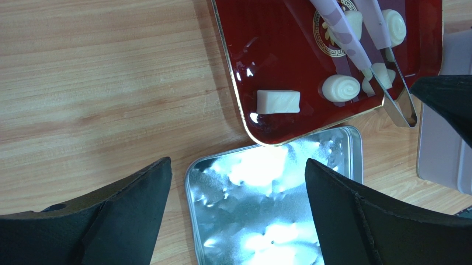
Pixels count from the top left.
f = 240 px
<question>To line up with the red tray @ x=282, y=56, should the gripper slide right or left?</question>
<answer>right</answer>
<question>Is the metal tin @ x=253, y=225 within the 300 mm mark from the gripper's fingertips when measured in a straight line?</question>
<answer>Yep.</answer>
